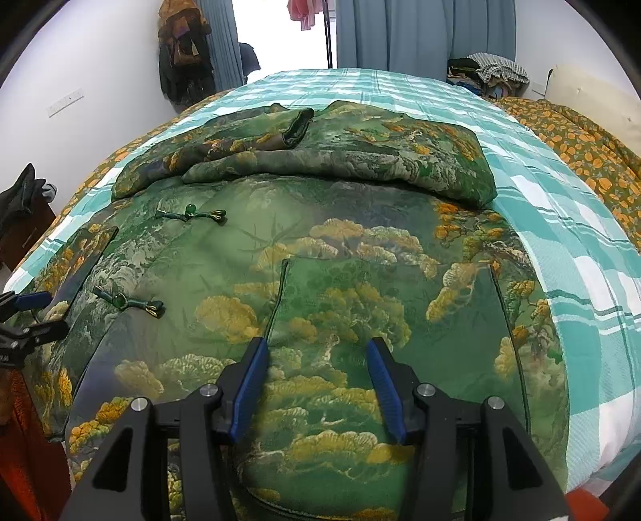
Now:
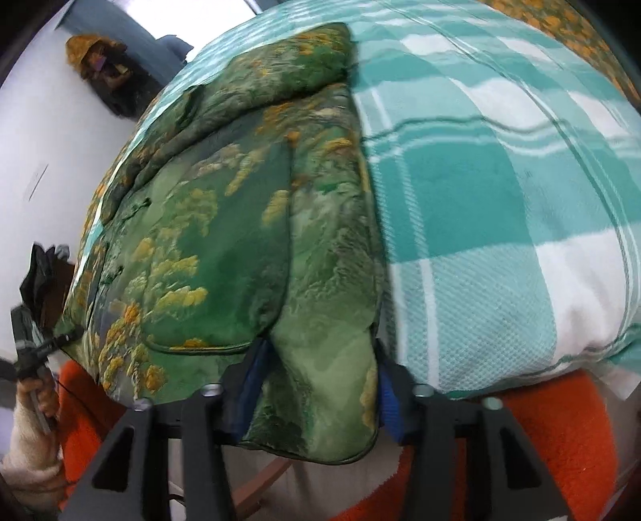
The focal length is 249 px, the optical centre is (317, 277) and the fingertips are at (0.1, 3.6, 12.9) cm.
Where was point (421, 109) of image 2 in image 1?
[564, 282]
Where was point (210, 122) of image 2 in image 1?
[351, 165]
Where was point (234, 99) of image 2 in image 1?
[398, 161]
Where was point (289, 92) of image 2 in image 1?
[459, 195]
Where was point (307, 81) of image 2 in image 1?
[479, 194]
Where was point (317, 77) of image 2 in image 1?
[486, 197]
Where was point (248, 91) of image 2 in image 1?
[417, 163]
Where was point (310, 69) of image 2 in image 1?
[482, 183]
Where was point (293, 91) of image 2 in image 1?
[464, 197]
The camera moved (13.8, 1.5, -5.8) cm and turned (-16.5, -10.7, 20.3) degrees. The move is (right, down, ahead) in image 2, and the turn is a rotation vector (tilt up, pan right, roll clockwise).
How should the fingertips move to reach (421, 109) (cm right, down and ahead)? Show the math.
Same point in image 1: (564, 282)
Lens distortion: too large to triangulate
Depth by eye ≈ 14.6 cm
Right of the camera ≈ 8.0 cm
Down from the camera ≈ -12.9 cm
From the fingertips = (right, down, depth) − fingertips = (8.0, -12.9, 14.6) − (0.1, 3.6, 12.9) = (7.9, -16.5, 1.7) cm
Between the fingers? no
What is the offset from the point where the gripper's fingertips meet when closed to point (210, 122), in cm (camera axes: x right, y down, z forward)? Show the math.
Same point in image 1: (351, 165)
Lens distortion: too large to triangulate
Depth by eye ≈ 22.3 cm
Right of the camera ≈ -12.2 cm
Down from the camera ≈ -17.7 cm
From the fingertips = (right, down, depth) − fingertips = (-12.2, -17.7, 22.3) − (0.1, 3.6, 12.9) = (-12.3, -21.3, 9.4) cm
Between the fingers? no
